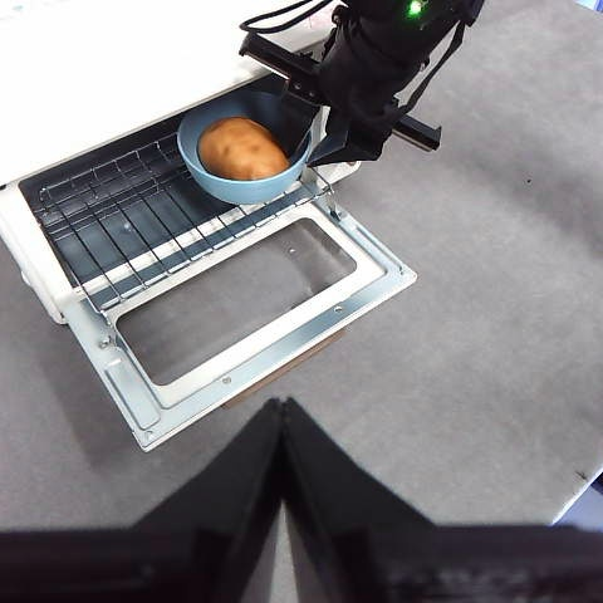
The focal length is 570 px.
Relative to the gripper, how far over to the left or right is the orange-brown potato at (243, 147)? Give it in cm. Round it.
4 cm to the left.
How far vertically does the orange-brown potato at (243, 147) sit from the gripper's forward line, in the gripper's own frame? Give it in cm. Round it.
2 cm up.
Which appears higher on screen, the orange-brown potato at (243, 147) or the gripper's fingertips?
The orange-brown potato at (243, 147).
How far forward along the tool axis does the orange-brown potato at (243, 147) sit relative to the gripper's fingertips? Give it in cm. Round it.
43 cm.
